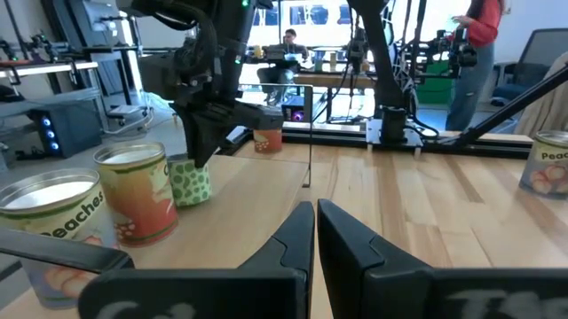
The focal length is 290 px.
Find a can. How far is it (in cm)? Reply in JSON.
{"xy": [133, 164], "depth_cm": 27.4}
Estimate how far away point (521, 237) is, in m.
0.381
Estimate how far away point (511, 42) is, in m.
3.336
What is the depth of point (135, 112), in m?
3.566
